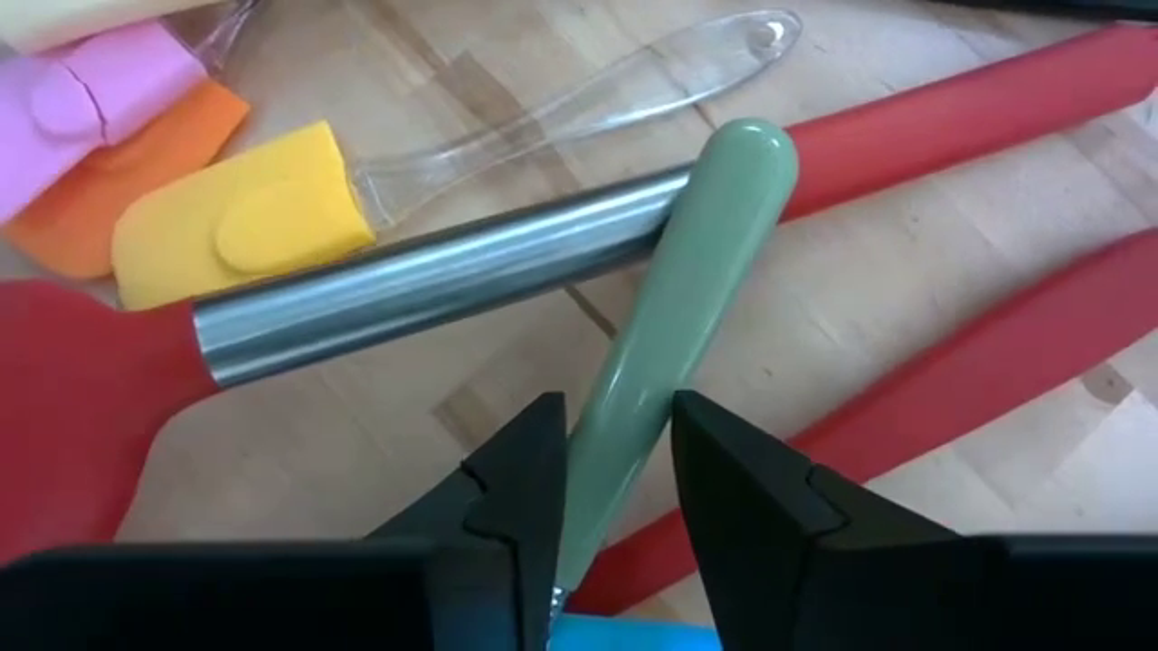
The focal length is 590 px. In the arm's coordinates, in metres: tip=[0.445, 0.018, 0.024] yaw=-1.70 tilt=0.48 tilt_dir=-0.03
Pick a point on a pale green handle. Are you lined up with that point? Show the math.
Pale green handle: at (625, 425)
Spot straight below the gripper: (635, 426)
Offset right in the image ~ -0.002 m
Offset up in the image ~ 0.001 m
Image right, in the arm's axes = (cos(yaw), sin(yaw)) = (cos(-1.70), sin(-1.70)) = (-0.129, -0.992)
Image up, in the arm's axes = (-sin(yaw), cos(yaw)) = (0.992, -0.129)
Move = offset right * image right + offset up * image up = -0.002 * (-0.129, -0.992) + 0.001 * (0.992, -0.129) = (0.001, 0.002) m
Target = tip + move = (0.445, 0.018) + (0.001, 0.002) = (0.446, 0.020) m
Distance to move = sqrt(0.001**2 + 0.002**2) = 0.002 m
Lined up (within 0.02 m)? 0.002 < 0.02, so yes
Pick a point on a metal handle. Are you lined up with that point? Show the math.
Metal handle: at (436, 272)
Spot straight below the gripper: (635, 426)
Offset right in the image ~ -0.039 m
Offset up in the image ~ 0.030 m
Image right, in the arm's axes = (cos(yaw), sin(yaw)) = (cos(-1.70), sin(-1.70)) = (-0.129, -0.992)
Image up, in the arm's axes = (-sin(yaw), cos(yaw)) = (0.992, -0.129)
Move = offset right * image right + offset up * image up = -0.039 * (-0.129, -0.992) + 0.030 * (0.992, -0.129) = (0.035, 0.035) m
Target = tip + move = (0.445, 0.018) + (0.035, 0.035) = (0.480, 0.053) m
Distance to move = sqrt(0.035**2 + 0.035**2) = 0.049 m
Lined up (within 0.02 m)? 0.049 >= 0.02, so no
